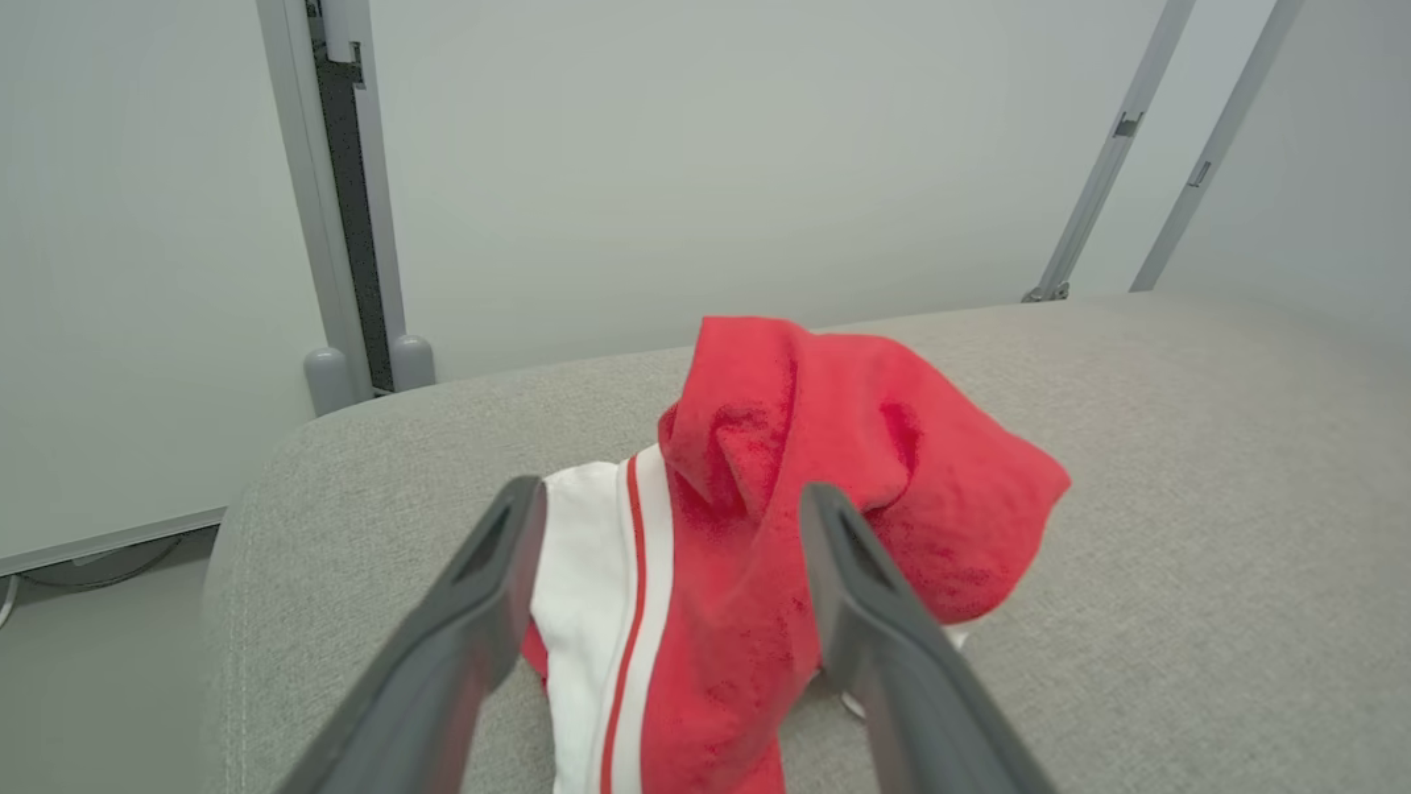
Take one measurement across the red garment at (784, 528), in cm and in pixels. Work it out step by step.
True span ≈ 16.6 cm
Edge pixels: (552, 789), (931, 365)
Apparent span = √((931 − 552)² + (789 − 365)²) = 569 px
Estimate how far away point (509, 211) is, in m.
0.628
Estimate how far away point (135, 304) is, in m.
0.520
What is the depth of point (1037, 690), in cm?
23.7
